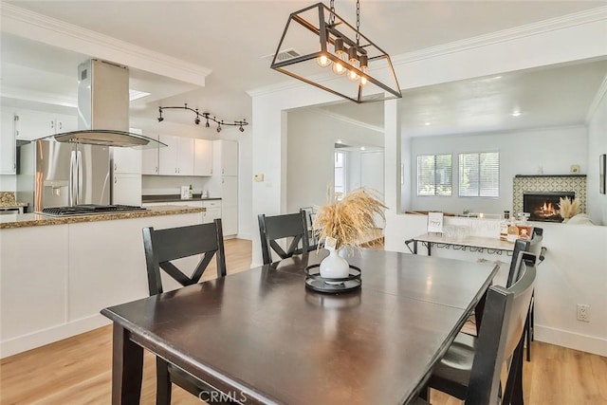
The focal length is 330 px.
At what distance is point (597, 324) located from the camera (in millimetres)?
2529

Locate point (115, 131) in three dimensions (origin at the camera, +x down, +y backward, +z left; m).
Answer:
(-0.66, -3.06, 1.74)

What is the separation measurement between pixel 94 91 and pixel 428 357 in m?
3.42

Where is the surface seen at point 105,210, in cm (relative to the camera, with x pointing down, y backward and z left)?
(7, -310, 185)

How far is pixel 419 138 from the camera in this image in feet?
29.7

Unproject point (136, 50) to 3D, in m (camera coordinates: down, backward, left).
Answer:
(-1.44, -3.14, 1.59)

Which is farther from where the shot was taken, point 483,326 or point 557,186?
point 557,186

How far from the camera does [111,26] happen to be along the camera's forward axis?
2.71m

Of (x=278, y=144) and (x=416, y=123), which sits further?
(x=416, y=123)

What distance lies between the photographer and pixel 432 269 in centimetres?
184

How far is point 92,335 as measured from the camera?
267cm

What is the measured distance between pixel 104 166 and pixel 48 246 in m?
1.72

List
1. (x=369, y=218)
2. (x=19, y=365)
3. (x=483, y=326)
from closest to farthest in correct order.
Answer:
1. (x=483, y=326)
2. (x=369, y=218)
3. (x=19, y=365)

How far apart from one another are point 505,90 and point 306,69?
2.78m

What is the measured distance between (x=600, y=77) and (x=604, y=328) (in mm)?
3003

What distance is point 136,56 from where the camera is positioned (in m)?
3.18

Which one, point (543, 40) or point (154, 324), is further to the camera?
point (543, 40)

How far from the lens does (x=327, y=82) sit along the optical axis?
3.88 m

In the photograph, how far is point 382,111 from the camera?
5617mm

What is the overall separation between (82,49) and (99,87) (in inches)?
12.8

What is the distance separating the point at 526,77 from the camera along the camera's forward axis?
3.89 m

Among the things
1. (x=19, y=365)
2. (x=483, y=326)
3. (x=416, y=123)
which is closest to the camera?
(x=483, y=326)

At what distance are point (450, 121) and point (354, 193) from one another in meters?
5.91
